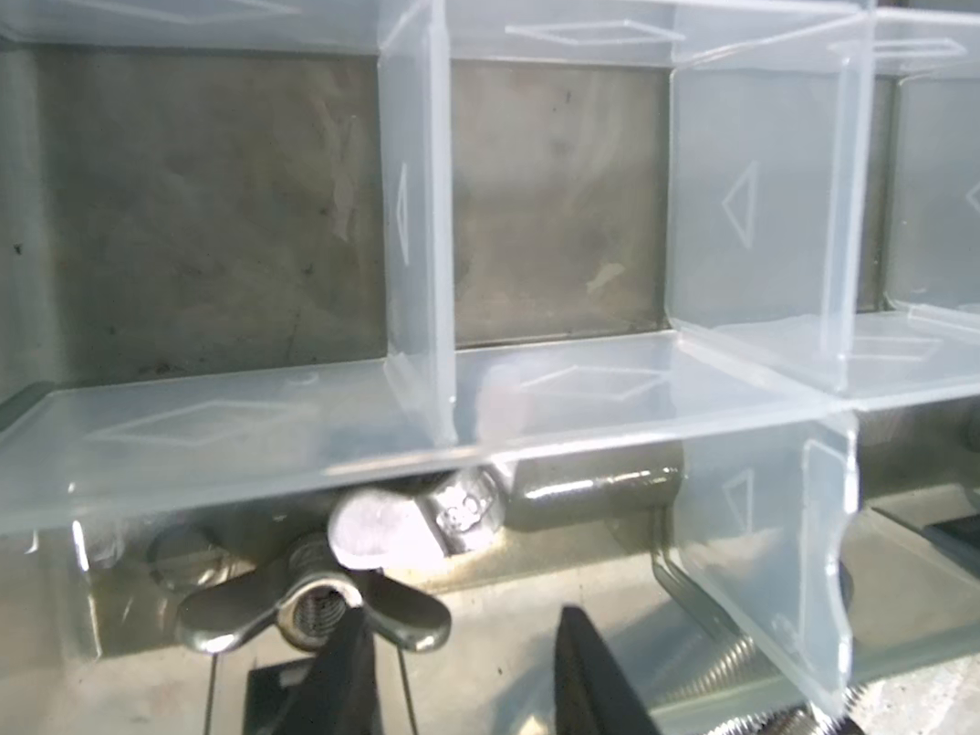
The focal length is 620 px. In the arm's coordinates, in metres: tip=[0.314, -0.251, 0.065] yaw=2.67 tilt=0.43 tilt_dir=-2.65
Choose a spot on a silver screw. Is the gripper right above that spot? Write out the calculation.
Silver screw: at (459, 508)
Going straight down, the gripper lands at: (410, 509)
Gap right in the image: about 0.010 m
Gap up in the image: about 0.000 m
Image right, in the arm's axes = (cos(yaw), sin(yaw)) = (cos(2.67), sin(2.67)) = (-0.891, 0.454)
Image up, in the arm's axes = (-sin(yaw), cos(yaw)) = (-0.454, -0.891)
Move = gap right * image right + gap up * image up = 0.010 * (-0.891, 0.454) + 0.000 * (-0.454, -0.891) = (-0.009, 0.005) m
Target = tip + move = (0.314, -0.251) + (-0.009, 0.005) = (0.305, -0.246) m
Length of the move = sqrt((-0.009)^2 + 0.005^2) = 0.010 m
Lined up (within 0.02 m)? 0.010 < 0.02, so yes
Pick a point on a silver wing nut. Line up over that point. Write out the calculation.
Silver wing nut: at (311, 599)
Going straight down, the gripper lands at: (410, 509)
Gap right in the image: about -0.022 m
Gap up in the image: about -0.014 m
Image right, in the arm's axes = (cos(yaw), sin(yaw)) = (cos(2.67), sin(2.67)) = (-0.891, 0.454)
Image up, in the arm's axes = (-sin(yaw), cos(yaw)) = (-0.454, -0.891)
Move = gap right * image right + gap up * image up = -0.022 * (-0.891, 0.454) + (-0.014) * (-0.454, -0.891) = (0.026, 0.002) m
Target = tip + move = (0.314, -0.251) + (0.026, 0.002) = (0.340, -0.249) m
Length of the move = sqrt(0.026^2 + 0.002^2) = 0.026 m
Already lined up (within 0.02 m)? 0.026 >= 0.02, so no
